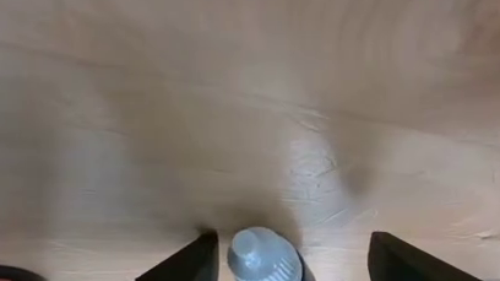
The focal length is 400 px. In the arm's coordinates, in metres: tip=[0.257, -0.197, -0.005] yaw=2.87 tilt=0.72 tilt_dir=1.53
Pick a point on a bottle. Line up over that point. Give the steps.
Bottle: pixel (268, 273)
Spot straight below the gripper: (283, 246)
Offset right in the image ≈ -0.006 m
Offset up in the image ≈ 0.012 m (as if seen from straight overhead; perspective puts the point's pixel below the landing spot)
Image right, in the arm's axes = (cos(yaw), sin(yaw)) = (cos(2.87), sin(2.87)) = (-0.963, 0.268)
Image up, in the arm's axes = (-sin(yaw), cos(yaw)) = (-0.268, -0.963)
Move = offset right · image right + offset up · image up = -0.006 · (-0.963, 0.268) + 0.012 · (-0.268, -0.963) = (0.003, -0.013) m
New position = tip + move = (0.257, -0.197) + (0.003, -0.013) = (0.260, -0.210) m
Distance to move = √(0.003² + (-0.013)²) = 0.013 m
Lined up before moving (within 0.02 m)? 0.013 < 0.02, so yes
